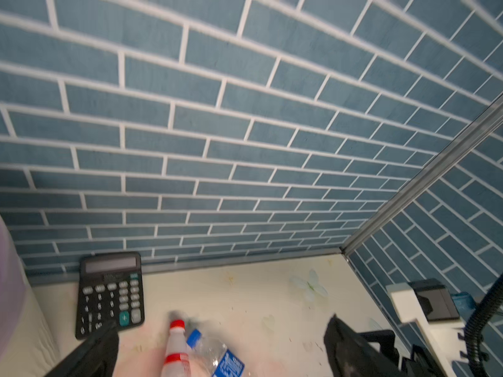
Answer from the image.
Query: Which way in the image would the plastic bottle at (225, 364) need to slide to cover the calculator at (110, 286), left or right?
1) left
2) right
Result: 1
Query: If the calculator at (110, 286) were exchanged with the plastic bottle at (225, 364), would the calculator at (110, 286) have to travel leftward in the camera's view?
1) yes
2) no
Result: 2
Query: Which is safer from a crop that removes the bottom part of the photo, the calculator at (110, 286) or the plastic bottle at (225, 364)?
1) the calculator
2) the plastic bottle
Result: 1
